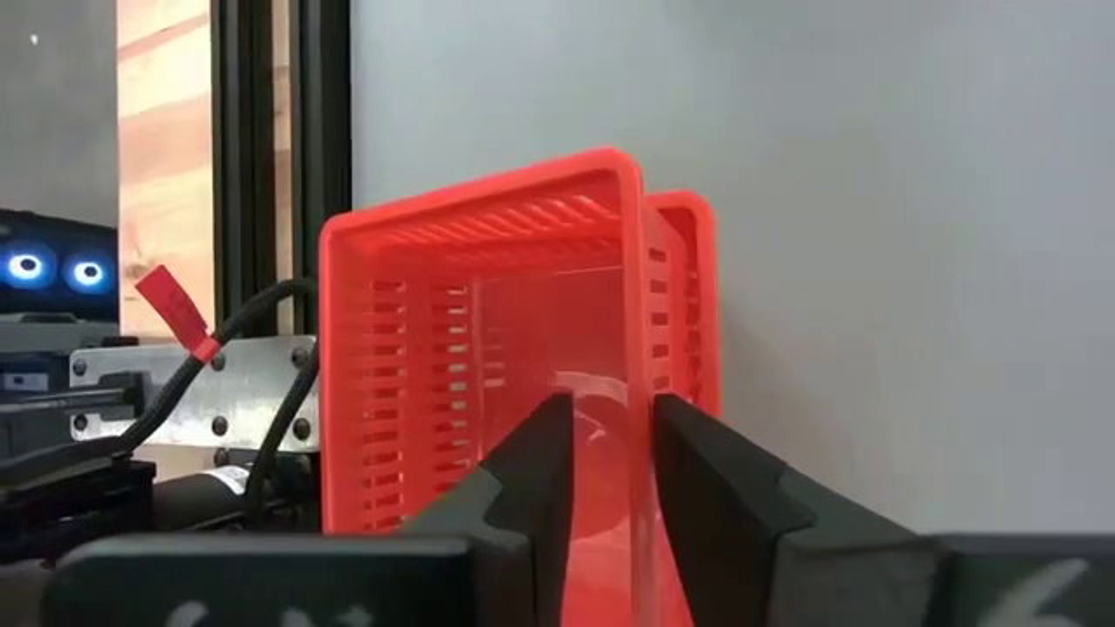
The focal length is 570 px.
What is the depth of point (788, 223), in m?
0.18
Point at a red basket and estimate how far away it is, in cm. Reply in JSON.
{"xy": [520, 281], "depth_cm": 19.1}
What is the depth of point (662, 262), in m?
0.12
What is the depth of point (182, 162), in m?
0.28
